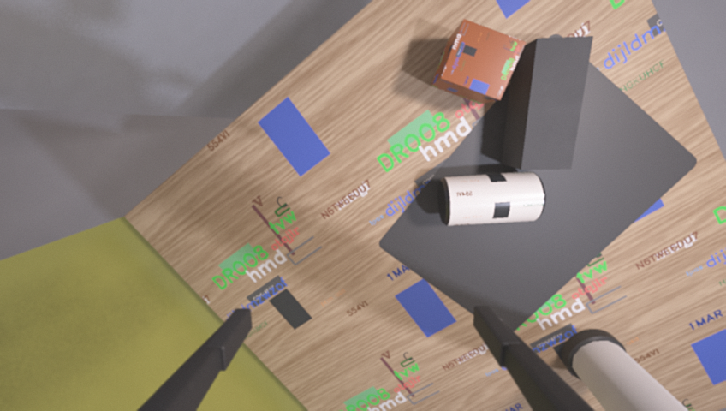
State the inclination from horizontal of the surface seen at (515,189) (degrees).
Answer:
32 deg
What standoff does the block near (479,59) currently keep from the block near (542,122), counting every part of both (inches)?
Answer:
0.6 inches
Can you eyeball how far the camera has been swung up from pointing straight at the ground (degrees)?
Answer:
16 deg
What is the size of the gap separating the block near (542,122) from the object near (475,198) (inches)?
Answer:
0.3 inches
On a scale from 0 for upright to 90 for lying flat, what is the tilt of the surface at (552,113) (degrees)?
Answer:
90 deg
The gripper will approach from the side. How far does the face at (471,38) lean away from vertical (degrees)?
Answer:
90 deg
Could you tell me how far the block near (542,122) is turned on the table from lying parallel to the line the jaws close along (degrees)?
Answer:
89 deg
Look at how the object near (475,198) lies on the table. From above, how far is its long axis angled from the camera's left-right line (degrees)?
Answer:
5 deg
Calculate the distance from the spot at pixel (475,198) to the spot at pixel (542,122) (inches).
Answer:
4.5 inches
